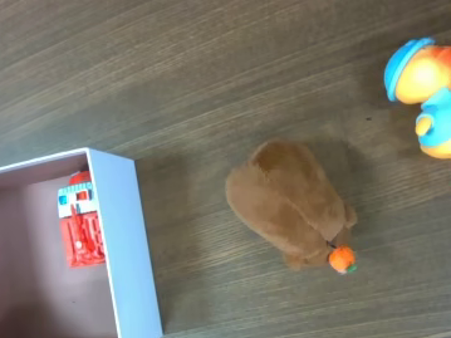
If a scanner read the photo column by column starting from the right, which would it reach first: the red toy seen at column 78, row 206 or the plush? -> the plush
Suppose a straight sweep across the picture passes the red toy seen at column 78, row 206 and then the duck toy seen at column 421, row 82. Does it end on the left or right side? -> right
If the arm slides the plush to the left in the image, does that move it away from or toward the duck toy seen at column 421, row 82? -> away from
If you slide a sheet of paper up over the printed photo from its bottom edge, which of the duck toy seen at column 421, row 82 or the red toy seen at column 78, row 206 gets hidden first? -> the red toy
